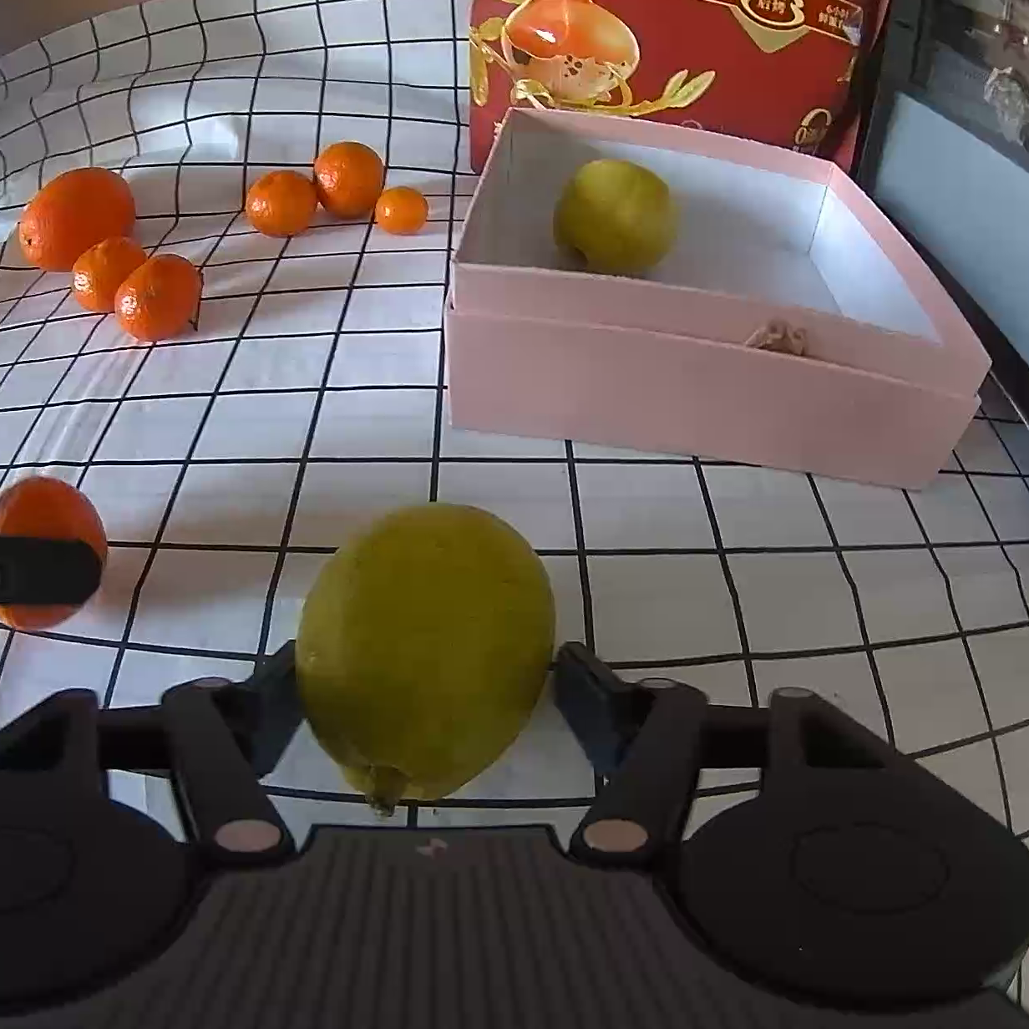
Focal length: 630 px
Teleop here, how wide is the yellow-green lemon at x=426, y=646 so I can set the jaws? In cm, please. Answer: Roughly 5.5 cm.
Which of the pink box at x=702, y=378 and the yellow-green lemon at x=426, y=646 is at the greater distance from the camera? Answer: It's the pink box.
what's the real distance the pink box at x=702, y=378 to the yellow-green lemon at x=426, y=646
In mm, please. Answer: roughly 136 mm
